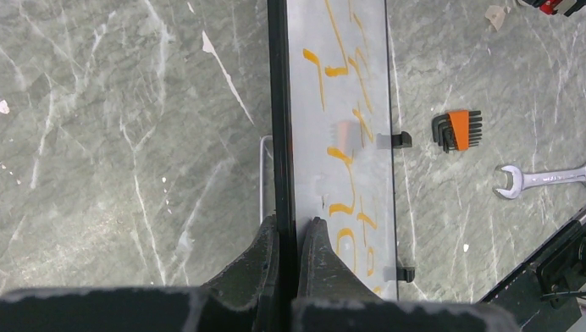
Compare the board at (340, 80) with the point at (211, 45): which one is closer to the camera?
It's the board at (340, 80).
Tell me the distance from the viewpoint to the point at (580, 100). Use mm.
I'd say 538 mm.
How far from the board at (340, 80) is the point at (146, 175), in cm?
Estimated: 22.6 cm.
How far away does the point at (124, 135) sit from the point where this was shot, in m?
Somewhere near 0.338 m.
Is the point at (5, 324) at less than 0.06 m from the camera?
Yes.
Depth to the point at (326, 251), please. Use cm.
Approximately 10.5 cm.
